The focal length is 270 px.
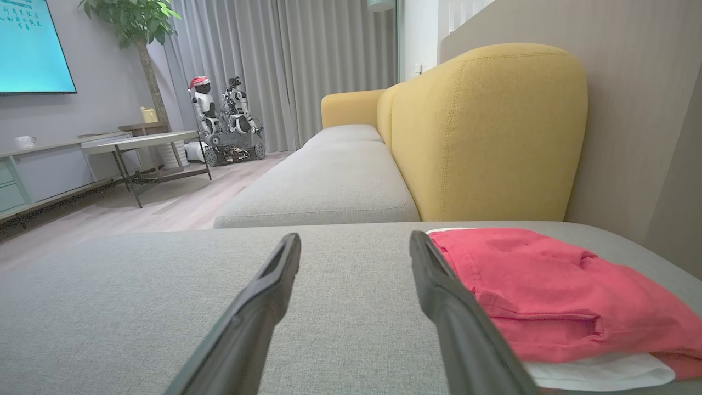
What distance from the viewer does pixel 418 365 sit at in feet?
0.734

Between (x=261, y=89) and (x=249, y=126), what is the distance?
2.008 feet

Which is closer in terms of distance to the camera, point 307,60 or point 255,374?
point 255,374

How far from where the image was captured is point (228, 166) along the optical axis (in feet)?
10.107

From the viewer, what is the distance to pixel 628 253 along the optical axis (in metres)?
0.368

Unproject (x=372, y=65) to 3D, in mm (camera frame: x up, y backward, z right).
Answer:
(1939, -3382, 258)

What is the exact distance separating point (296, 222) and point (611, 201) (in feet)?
2.197

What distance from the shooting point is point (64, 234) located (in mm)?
1563

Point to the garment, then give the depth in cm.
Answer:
(548,296), 20.6 cm

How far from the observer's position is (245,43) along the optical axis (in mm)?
3332

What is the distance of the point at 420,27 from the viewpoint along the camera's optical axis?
2.014m

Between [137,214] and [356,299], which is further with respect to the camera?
[137,214]

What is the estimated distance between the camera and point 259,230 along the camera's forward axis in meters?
0.513

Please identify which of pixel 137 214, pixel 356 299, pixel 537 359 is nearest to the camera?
pixel 537 359

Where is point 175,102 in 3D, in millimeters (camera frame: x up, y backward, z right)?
(1534, -3491, -2313)

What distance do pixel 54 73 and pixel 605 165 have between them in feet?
11.143

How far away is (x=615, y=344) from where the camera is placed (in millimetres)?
176

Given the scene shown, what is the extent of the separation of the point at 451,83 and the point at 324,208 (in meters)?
0.396
